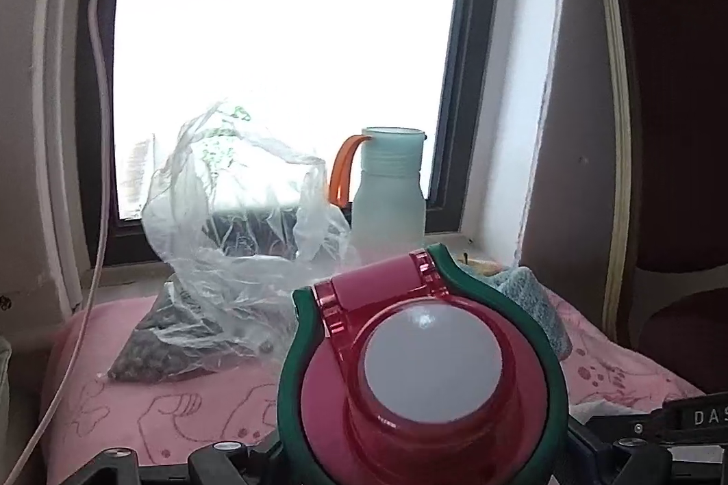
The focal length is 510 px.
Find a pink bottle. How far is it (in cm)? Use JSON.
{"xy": [422, 400], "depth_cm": 9.8}
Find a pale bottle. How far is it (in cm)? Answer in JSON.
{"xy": [392, 191], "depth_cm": 41.3}
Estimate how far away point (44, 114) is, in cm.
32.1
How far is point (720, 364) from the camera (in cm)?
44.8
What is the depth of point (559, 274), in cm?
64.3
